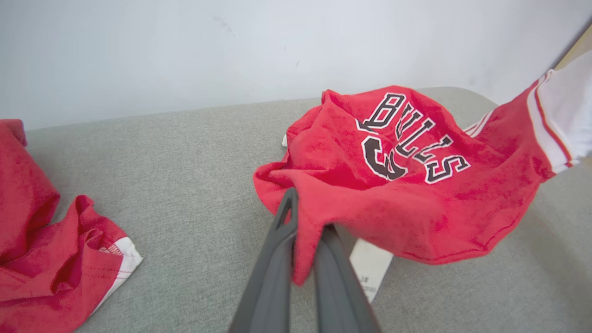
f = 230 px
1. how far away is the surface at (476, 77) from the camera in this shot
No need to be exact. Write numbers in words.
eighty-six centimetres
2. which one is more distant the surface at (194, 167) or the surface at (516, 87)
the surface at (516, 87)
3. The surface at (429, 321) — depth? No need to be exact. Write numbers in words.
eighteen centimetres
4. The surface at (207, 249) vs the surface at (248, 199): is the first one nearer the camera? Write 1 for yes and 0 for no.
1
5. What's the distance from my viewpoint to the surface at (393, 35)? No need to be exact. Write numbers in words.
fifty-eight centimetres
